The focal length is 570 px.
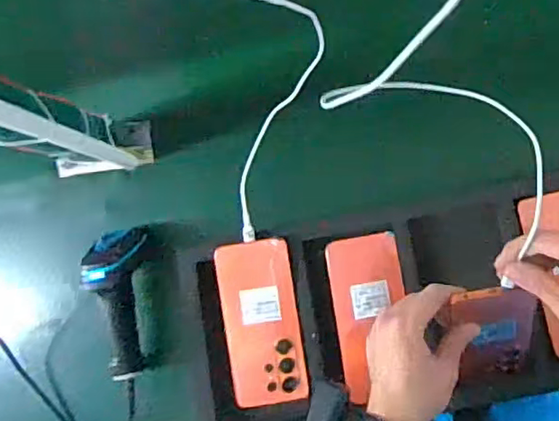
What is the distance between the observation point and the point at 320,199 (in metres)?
0.646

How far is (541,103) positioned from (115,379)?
0.593 m

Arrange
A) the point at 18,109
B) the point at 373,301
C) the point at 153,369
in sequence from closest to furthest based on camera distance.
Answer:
1. the point at 18,109
2. the point at 373,301
3. the point at 153,369

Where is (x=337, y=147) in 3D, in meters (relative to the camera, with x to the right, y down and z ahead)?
(0.070, -0.073, 0.635)

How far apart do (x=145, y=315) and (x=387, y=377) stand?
1.181ft

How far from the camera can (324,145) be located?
0.637 m

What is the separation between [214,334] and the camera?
2.187 feet

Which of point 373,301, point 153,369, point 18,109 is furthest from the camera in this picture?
point 153,369

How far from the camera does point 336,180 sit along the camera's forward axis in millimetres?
642

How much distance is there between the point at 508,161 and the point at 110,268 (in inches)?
18.71

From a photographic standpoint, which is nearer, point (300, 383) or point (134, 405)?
point (300, 383)

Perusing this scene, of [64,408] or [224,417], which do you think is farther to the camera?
[64,408]

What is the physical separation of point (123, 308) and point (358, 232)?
0.301 metres

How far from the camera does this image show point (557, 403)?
54.6 centimetres

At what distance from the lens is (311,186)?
0.645 m

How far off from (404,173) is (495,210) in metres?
0.108

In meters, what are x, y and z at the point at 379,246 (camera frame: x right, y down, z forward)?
(0.116, 0.038, 0.636)

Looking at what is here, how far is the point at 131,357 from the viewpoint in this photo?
751 millimetres

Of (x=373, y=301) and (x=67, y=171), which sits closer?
(x=373, y=301)

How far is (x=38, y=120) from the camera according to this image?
1.975 feet

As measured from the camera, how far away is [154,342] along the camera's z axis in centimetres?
75.0

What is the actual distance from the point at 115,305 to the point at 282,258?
22.4cm

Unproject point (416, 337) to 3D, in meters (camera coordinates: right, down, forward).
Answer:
(0.120, 0.105, 0.484)
